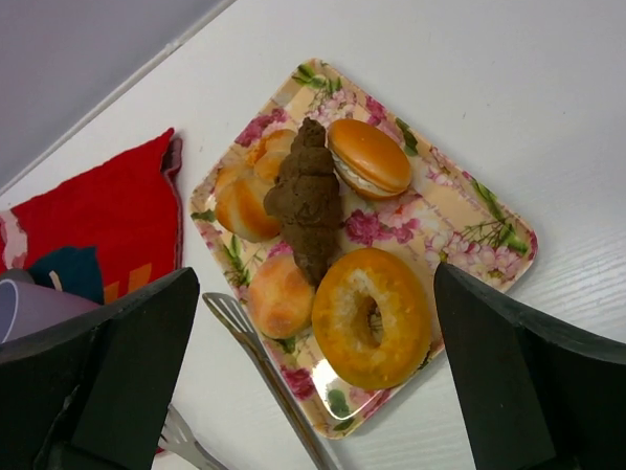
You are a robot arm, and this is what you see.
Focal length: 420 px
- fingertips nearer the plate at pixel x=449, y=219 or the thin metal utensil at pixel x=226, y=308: the plate
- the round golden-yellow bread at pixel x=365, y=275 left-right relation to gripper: right
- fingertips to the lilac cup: 39.1 centimeters
